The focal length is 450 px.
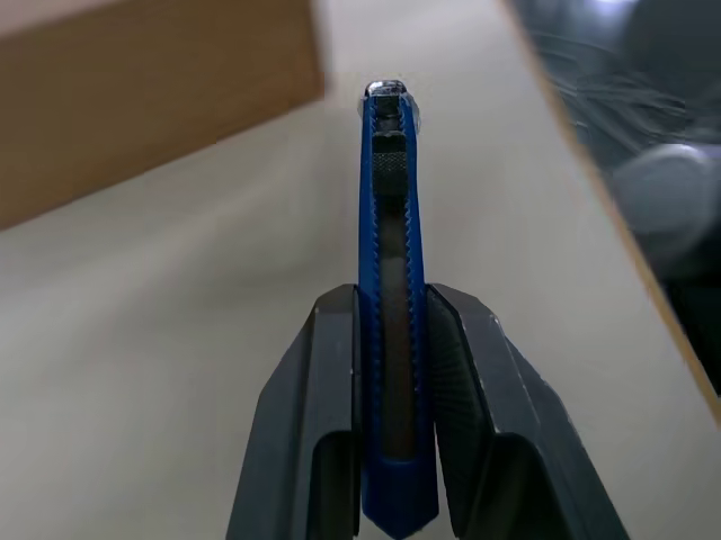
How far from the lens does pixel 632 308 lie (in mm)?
117

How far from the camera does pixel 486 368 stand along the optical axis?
0.214 ft

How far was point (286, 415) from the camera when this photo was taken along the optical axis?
2.42 inches

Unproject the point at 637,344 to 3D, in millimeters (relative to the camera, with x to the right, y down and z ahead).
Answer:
(70, 19, 111)

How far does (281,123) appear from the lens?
7.59 inches

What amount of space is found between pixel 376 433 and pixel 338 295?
0.089 feet

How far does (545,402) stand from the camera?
0.204 ft

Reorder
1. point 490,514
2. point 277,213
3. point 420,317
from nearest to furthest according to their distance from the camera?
1. point 490,514
2. point 420,317
3. point 277,213

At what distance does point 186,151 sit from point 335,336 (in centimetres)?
14.1

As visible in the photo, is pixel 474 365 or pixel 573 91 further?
pixel 573 91

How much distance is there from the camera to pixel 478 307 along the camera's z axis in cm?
8.0

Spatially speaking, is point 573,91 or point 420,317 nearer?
point 420,317

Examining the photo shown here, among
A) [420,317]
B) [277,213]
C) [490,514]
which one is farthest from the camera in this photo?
[277,213]

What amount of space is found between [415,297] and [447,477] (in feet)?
0.111

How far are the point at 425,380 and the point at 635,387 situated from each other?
0.059m

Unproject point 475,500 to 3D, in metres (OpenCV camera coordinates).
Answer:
(0.017, 0.033, 0.063)

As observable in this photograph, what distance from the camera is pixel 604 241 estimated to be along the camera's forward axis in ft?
0.429

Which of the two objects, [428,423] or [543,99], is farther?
[543,99]

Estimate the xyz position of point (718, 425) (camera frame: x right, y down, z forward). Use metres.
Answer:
(0.079, 0.034, 0.096)

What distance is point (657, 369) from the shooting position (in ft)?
0.350

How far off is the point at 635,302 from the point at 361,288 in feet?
0.257

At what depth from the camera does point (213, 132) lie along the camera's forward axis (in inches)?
7.04
